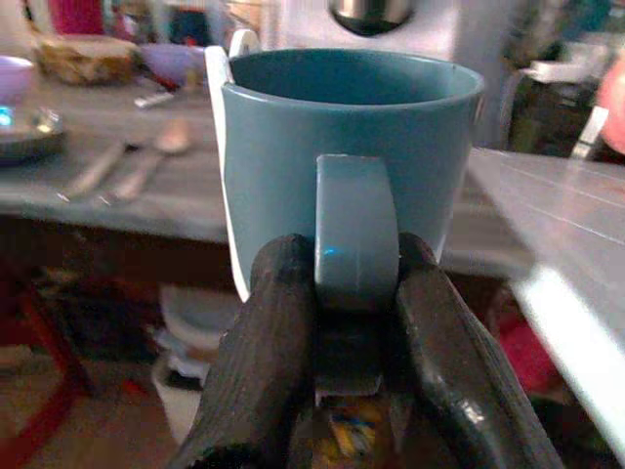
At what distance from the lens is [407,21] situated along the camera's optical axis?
574 millimetres

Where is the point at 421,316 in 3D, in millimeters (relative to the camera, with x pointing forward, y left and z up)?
(64, -18, -14)

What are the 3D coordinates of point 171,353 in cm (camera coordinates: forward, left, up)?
(73.4, 26.3, -22.9)

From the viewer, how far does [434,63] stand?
0.484 ft

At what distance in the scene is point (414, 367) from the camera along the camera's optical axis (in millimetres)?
61

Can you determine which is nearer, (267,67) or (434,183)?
(434,183)

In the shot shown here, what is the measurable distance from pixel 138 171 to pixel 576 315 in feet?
1.31

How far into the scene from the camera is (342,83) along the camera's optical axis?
0.17 m

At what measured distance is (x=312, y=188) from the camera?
9.4 cm

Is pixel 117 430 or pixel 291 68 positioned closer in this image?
pixel 291 68

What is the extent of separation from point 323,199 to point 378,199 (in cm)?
1.1

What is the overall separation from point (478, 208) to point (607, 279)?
134 millimetres

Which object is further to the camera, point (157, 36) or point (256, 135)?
point (157, 36)

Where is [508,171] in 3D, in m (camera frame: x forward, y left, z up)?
(0.513, -0.254, 0.076)

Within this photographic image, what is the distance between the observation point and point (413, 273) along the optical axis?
2.90 inches

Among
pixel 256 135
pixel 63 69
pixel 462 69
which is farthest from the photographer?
pixel 63 69

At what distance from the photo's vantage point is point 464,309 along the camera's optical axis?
0.07 meters

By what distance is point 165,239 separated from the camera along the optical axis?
1.108ft

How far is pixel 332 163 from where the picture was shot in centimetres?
8.5

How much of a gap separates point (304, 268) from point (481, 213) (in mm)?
362

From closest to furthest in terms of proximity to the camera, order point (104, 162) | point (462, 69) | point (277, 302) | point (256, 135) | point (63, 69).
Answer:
1. point (277, 302)
2. point (256, 135)
3. point (462, 69)
4. point (104, 162)
5. point (63, 69)

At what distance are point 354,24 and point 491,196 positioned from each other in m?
0.33

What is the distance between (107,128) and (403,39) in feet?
1.42
